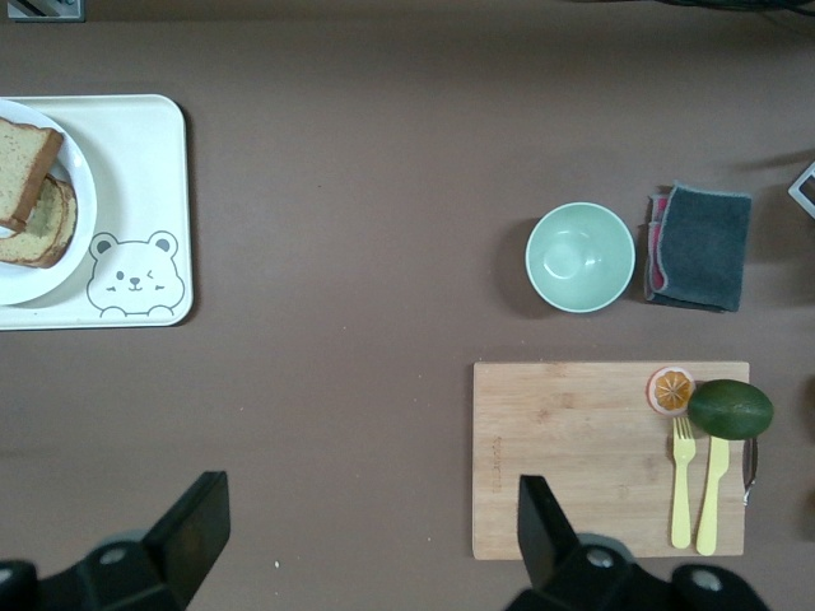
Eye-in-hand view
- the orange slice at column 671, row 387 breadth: 5cm
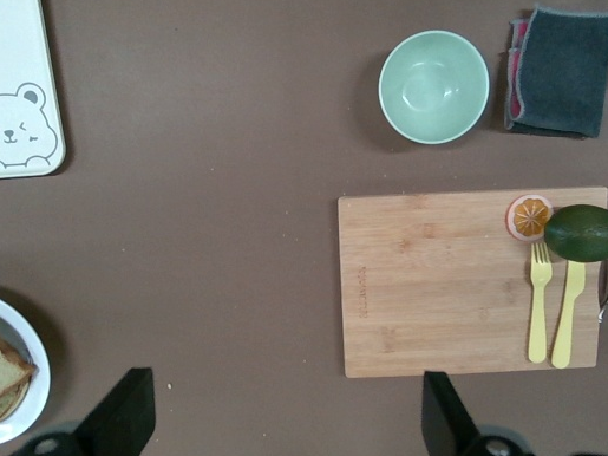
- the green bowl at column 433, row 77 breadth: 12cm
